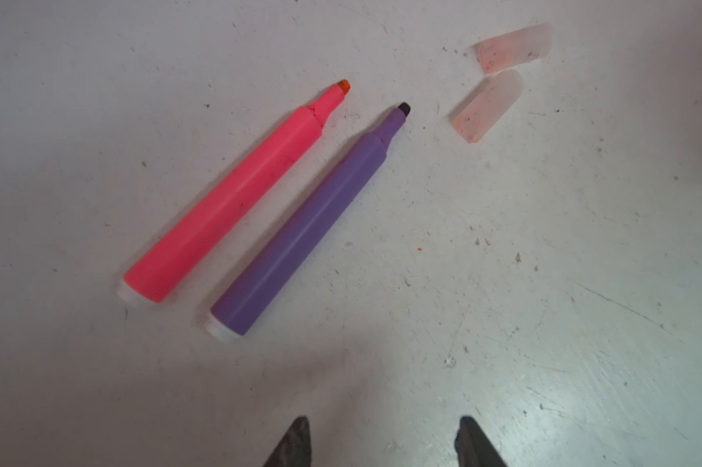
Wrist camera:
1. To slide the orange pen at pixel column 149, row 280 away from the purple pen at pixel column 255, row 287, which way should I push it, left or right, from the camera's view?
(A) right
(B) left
(B)
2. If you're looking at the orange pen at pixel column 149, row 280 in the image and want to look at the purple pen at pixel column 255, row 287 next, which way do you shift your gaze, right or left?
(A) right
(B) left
(A)
